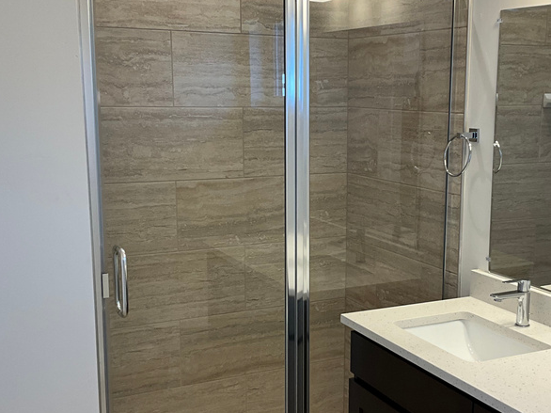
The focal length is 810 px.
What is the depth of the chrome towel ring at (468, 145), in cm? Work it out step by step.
Edges: (470, 128), (452, 177)
Physical span ≈ 19.1 cm
Span in pixels = √((470 − 452)² + (177 − 128)²) = 52 px
Depth = focal length × physical span / span in pixels = 810 × 19.1 / 52 = 297.5 cm
